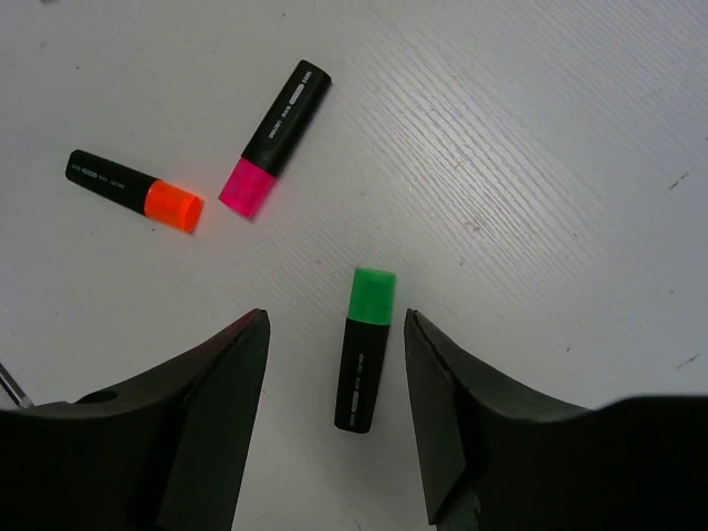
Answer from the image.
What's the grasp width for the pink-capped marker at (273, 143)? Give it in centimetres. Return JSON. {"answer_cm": 2.5}
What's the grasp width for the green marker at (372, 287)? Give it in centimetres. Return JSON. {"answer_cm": 2.6}
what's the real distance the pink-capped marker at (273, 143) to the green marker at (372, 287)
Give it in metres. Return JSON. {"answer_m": 0.111}
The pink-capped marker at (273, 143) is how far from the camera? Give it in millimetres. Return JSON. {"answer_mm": 275}
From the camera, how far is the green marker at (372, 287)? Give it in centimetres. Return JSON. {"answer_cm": 26.8}
